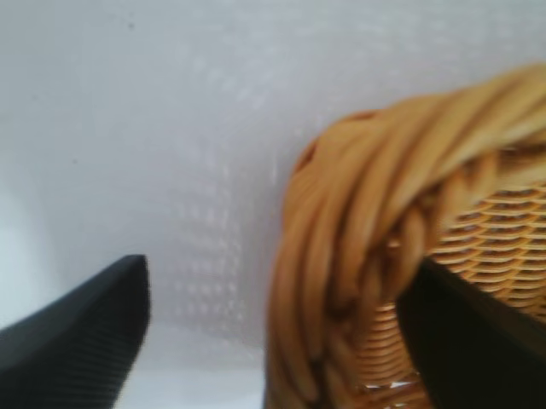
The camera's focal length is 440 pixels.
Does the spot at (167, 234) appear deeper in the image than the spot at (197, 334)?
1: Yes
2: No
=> 2
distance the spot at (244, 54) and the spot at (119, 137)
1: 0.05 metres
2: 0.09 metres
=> 1
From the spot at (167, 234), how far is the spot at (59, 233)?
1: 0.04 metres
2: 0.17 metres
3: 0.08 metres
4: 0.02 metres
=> 1
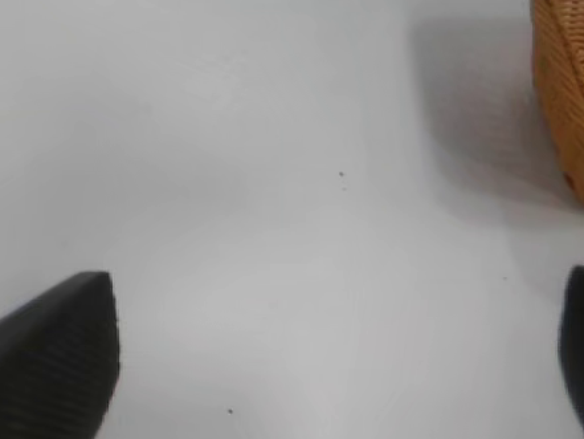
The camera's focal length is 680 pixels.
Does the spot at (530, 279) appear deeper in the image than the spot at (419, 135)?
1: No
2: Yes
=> 1
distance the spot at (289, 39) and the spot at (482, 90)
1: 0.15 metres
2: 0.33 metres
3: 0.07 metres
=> 1
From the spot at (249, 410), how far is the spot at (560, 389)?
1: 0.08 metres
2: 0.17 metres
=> 2
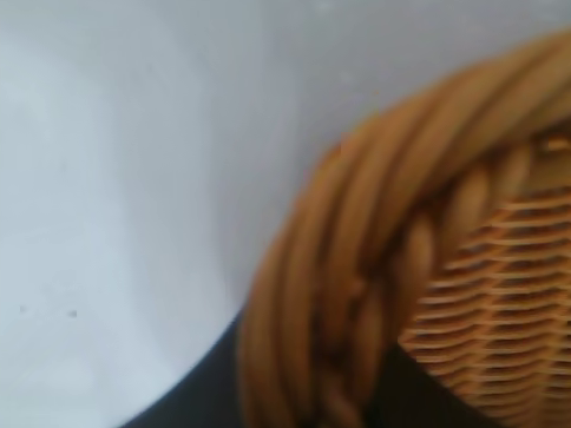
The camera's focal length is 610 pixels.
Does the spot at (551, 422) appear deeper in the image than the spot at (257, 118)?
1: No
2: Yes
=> 2
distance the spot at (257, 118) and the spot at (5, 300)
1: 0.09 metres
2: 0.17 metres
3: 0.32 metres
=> 1
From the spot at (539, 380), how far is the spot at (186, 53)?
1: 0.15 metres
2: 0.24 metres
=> 1
